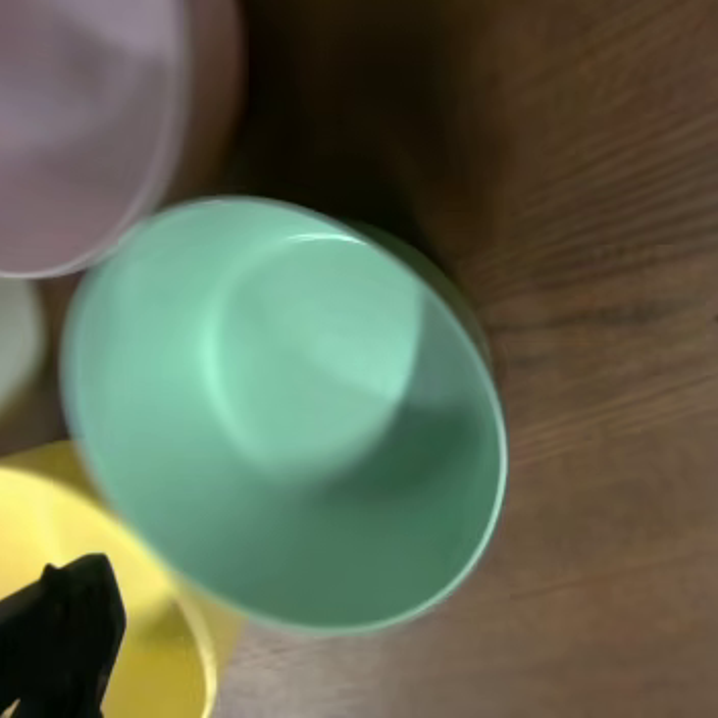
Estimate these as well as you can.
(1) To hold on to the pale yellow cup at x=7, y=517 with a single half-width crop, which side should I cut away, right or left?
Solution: right
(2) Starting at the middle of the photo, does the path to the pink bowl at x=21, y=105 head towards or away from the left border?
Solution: towards
